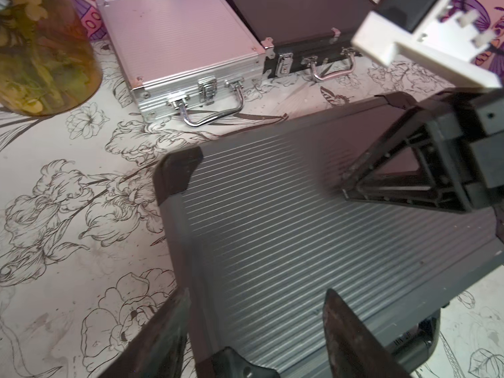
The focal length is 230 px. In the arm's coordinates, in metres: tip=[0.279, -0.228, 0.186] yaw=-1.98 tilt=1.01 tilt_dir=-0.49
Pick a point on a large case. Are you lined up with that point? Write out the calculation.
Large case: at (190, 54)
Where the gripper would land if lowered straight down: (242, 307)
Offset right in the image: about -0.085 m
Offset up in the image: about 0.306 m
Image right, in the arm's axes = (cos(yaw), sin(yaw)) = (cos(-1.98), sin(-1.98)) = (-0.398, -0.917)
Image up, in the arm's axes = (-sin(yaw), cos(yaw)) = (0.917, -0.398)
Move = offset right * image right + offset up * image up = -0.085 * (-0.398, -0.917) + 0.306 * (0.917, -0.398) = (0.314, -0.044) m
Target = tip + move = (0.279, -0.228) + (0.314, -0.044) = (0.593, -0.272) m
Distance to move = sqrt(0.314^2 + (-0.044)^2) = 0.317 m
Lined up (within 0.02 m)? 0.317 >= 0.02, so no
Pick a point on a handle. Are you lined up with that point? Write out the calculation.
Handle: at (308, 61)
Where the gripper would land if lowered straight down: (242, 307)
Offset right in the image: about 0.115 m
Offset up in the image: about 0.376 m
Image right, in the arm's axes = (cos(yaw), sin(yaw)) = (cos(-1.98), sin(-1.98)) = (-0.398, -0.917)
Image up, in the arm's axes = (-sin(yaw), cos(yaw)) = (0.917, -0.398)
Move = offset right * image right + offset up * image up = 0.115 * (-0.398, -0.917) + 0.376 * (0.917, -0.398) = (0.299, -0.255) m
Target = tip + move = (0.279, -0.228) + (0.299, -0.255) = (0.578, -0.483) m
Distance to move = sqrt(0.299^2 + (-0.255)^2) = 0.393 m
Lined up (within 0.02 m)? 0.393 >= 0.02, so no
